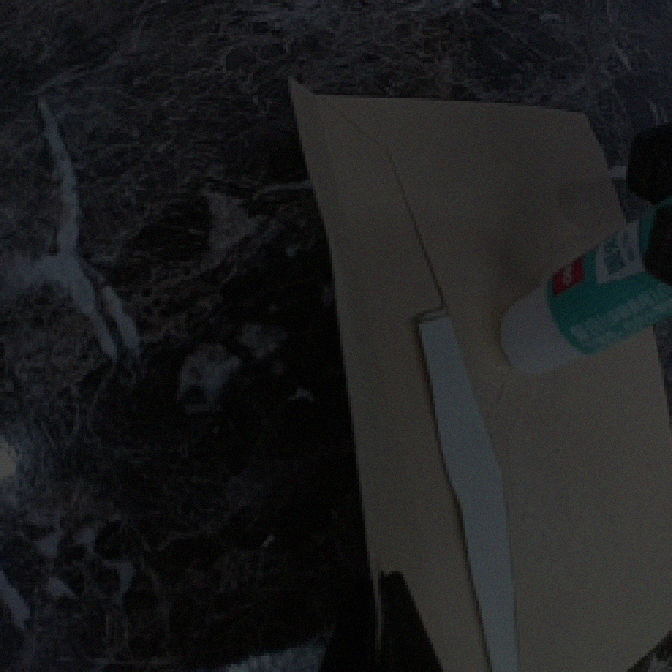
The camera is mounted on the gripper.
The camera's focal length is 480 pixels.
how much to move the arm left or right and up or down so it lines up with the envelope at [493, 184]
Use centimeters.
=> 3.4 cm right / 7.4 cm up
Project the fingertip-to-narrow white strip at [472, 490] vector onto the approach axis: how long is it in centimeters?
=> ~3.3 cm
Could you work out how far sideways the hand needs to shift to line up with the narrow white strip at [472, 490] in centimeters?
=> 2.5 cm right
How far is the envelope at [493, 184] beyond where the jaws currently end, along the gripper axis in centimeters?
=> ~8.1 cm
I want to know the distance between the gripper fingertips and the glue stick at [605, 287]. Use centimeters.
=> ~8.2 cm
